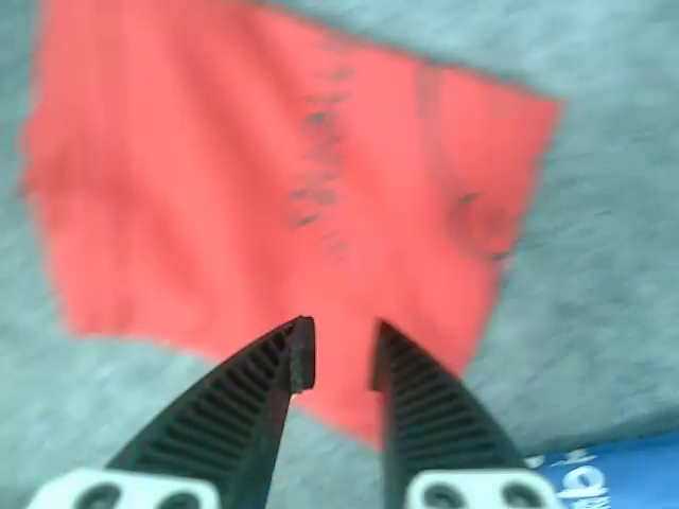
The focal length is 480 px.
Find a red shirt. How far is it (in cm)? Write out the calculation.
Pixel: (264, 180)
Edges: (26, 126), (496, 283)
Apparent span = √((496 - 26)² + (283 - 126)²) = 496 px
Actual span ≈ 19.4 cm
Distance from the camera = focal length × actual span / apparent span = 480 × 19.4 / 496 = 18.8 cm
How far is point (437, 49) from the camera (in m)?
0.17
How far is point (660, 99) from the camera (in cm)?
17.8
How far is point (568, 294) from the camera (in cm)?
20.7
